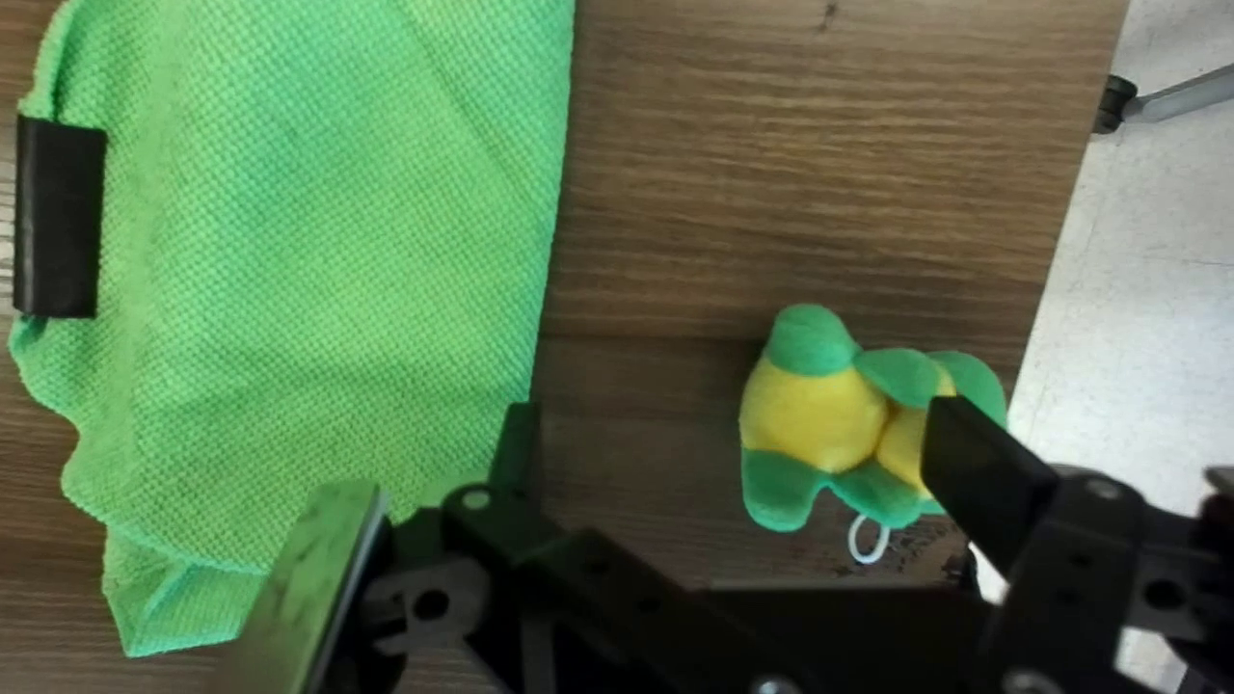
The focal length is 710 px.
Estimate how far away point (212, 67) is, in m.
0.149
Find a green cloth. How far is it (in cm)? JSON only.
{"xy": [317, 270], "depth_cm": 17.1}
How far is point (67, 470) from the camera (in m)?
0.187
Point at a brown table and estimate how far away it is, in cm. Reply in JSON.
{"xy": [800, 193], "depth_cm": 18.0}
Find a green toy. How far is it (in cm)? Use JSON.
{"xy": [849, 423], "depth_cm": 16.2}
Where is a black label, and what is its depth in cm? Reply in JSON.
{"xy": [57, 216], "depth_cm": 17.5}
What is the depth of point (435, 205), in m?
0.169
